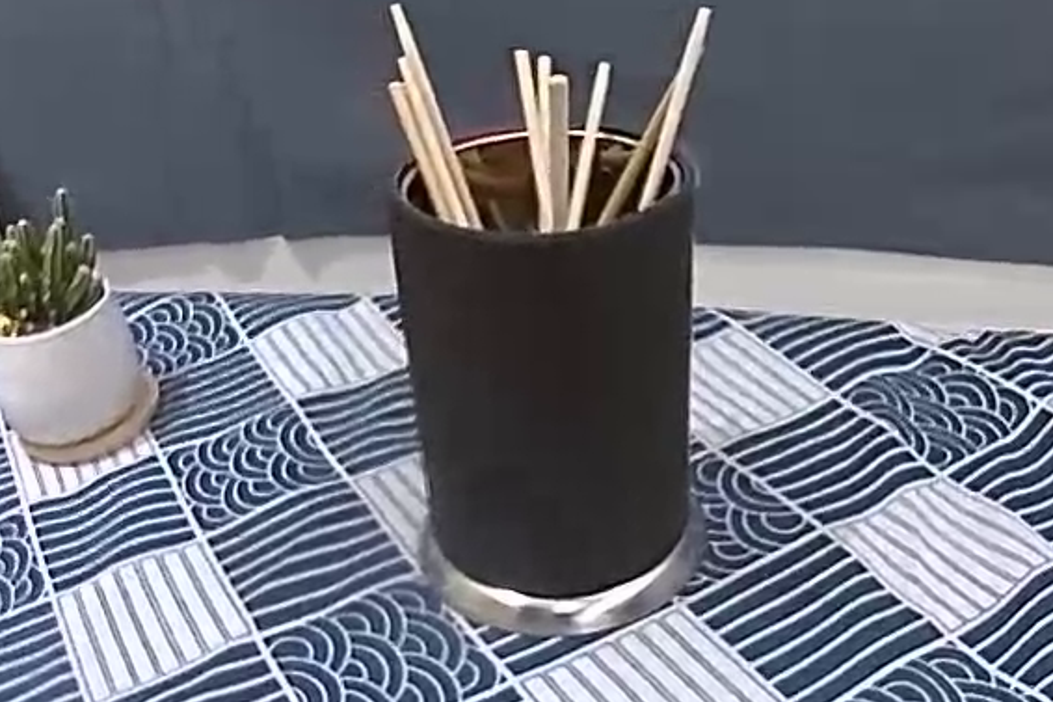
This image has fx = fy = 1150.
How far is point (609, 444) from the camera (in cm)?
40.9
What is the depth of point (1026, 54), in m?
0.586
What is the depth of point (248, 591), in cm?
46.1
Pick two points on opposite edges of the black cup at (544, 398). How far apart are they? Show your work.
Real size ≈ 9.9 cm
Edge pixels: (416, 400), (687, 396)
Size in the image = √((687 − 416)² + (400 − 396)²) = 271 px
